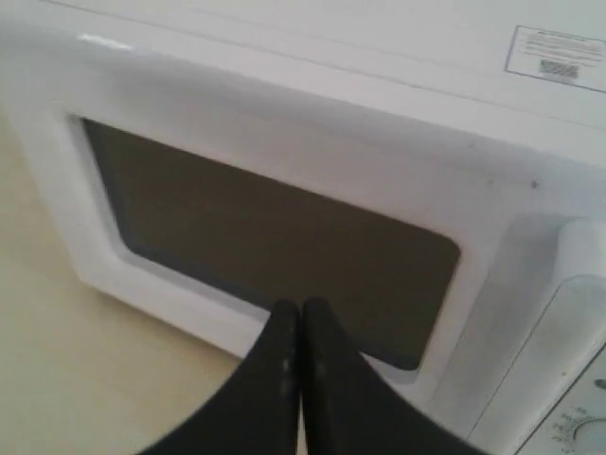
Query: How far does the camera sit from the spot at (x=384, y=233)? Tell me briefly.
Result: Its depth is about 0.225 m.
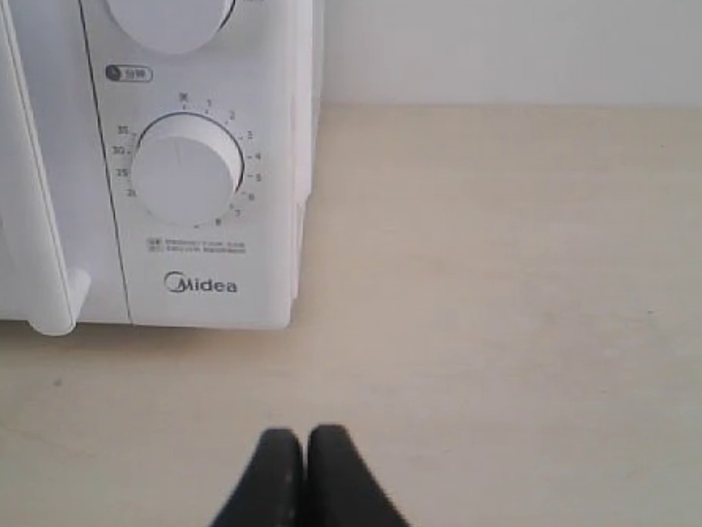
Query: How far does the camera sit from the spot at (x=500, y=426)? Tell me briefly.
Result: Its depth is about 0.374 m.
